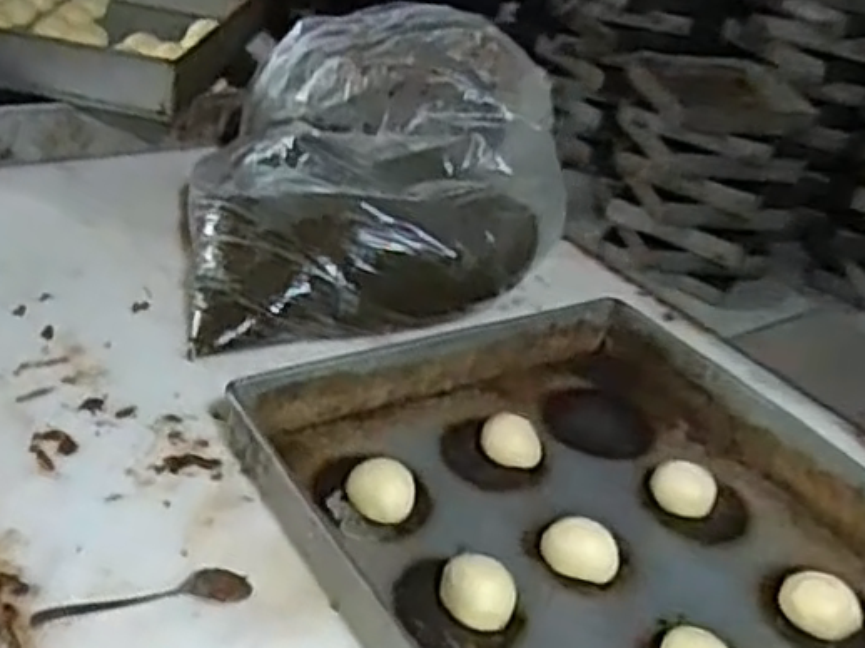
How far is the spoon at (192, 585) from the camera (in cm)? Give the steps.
Opposite edges: (31, 615), (252, 588)
Actual span parallel to the image plane ≈ 14.1 cm
Apparent span = √((252 − 31)² + (615 − 588)²) = 223 px
Focal length ≈ 1020 px
Depth = focal length × actual span ÷ apparent span = 1020 × 14.1 ÷ 223 = 64.5 cm
